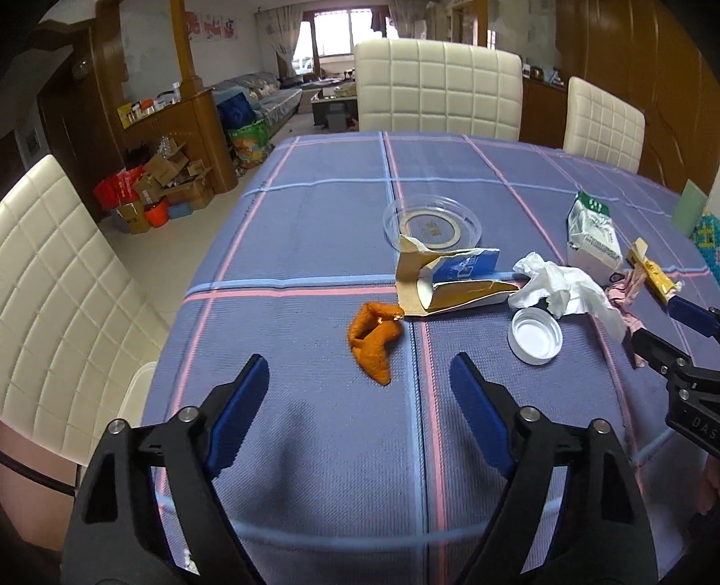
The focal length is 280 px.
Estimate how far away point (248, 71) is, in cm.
341.5
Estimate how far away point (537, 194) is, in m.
0.286
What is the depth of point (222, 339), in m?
0.175
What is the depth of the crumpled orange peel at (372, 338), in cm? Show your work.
Physical size ≈ 4.2 cm
Endpoints: (365, 372), (381, 302)
Size in pixels = √((381 - 365)² + (372 - 302)²) = 72 px
Distance from the camera = focal length × physical size / size in pixels = 280 × 4.2 / 72 = 16.3 cm
